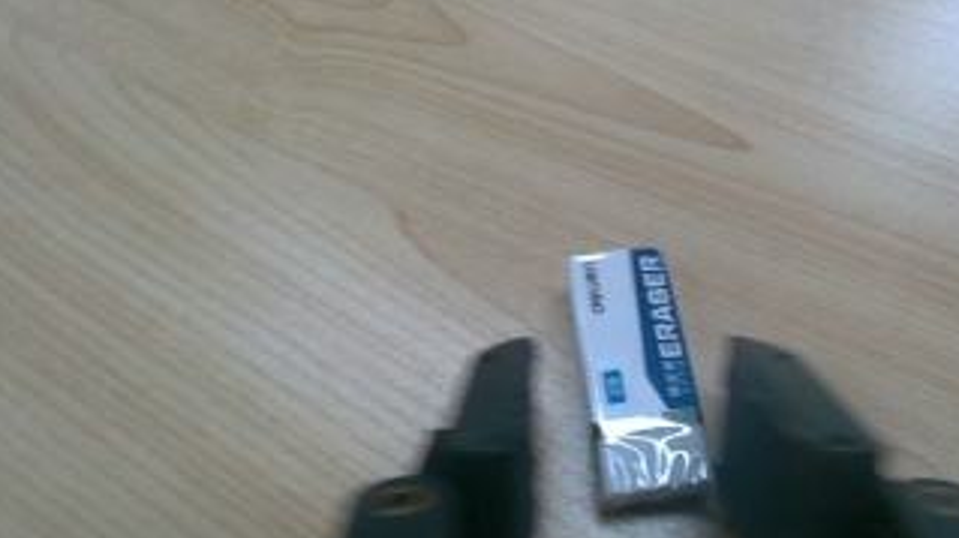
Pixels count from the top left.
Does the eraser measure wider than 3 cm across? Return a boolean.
False

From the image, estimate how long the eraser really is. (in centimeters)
Approximately 4 cm

